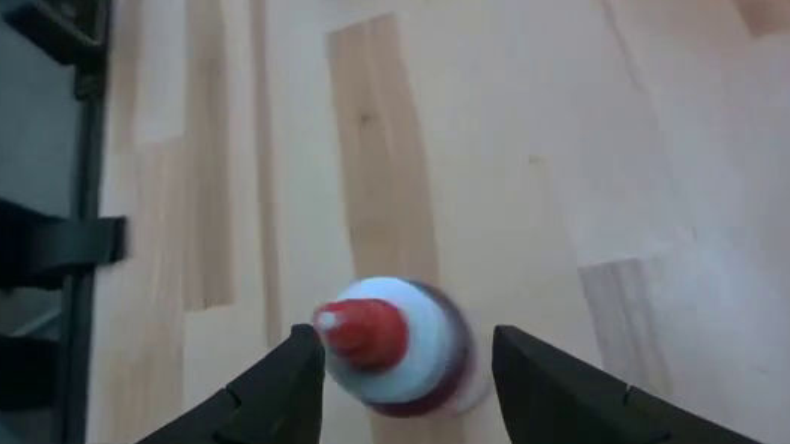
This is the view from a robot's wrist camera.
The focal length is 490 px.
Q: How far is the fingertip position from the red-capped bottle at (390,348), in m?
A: 0.010 m
